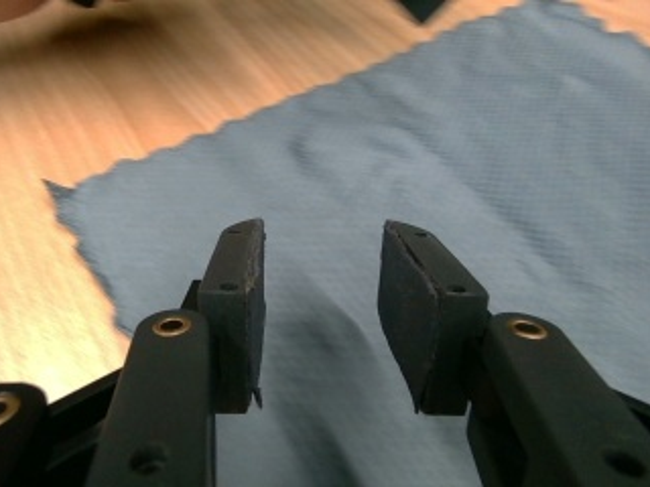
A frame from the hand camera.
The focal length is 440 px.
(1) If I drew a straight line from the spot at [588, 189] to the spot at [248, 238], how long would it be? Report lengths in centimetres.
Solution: About 12.7 centimetres.
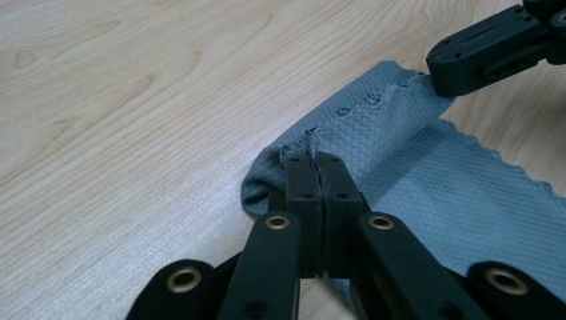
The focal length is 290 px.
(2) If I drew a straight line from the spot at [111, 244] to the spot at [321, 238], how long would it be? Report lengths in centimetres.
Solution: About 9.2 centimetres.
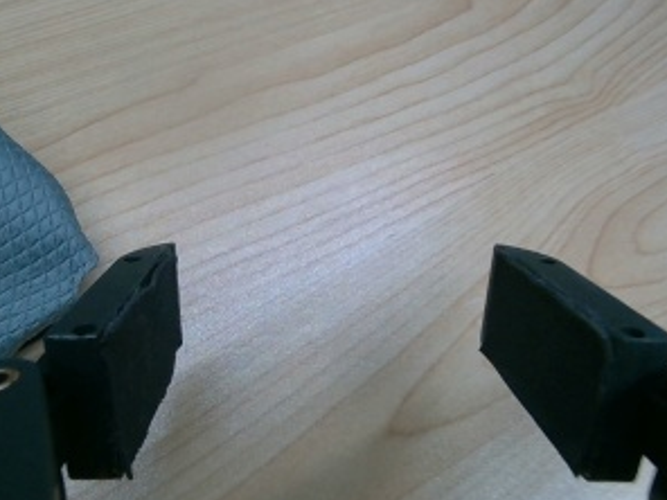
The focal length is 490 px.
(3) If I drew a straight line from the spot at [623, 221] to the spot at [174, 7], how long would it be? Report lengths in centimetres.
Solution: About 17.7 centimetres.
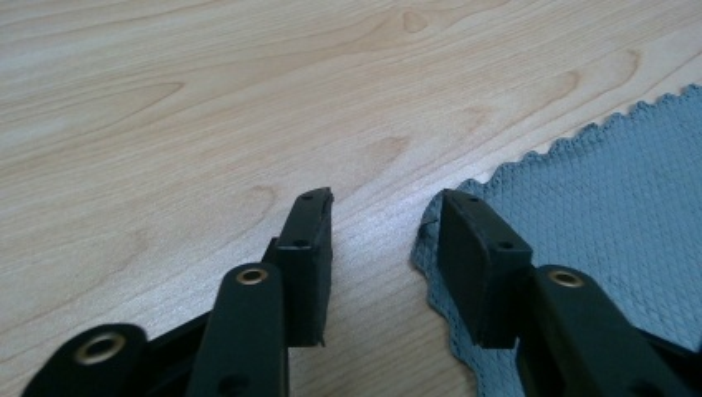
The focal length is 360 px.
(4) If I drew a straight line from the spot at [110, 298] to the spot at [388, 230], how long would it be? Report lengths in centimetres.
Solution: About 8.5 centimetres.
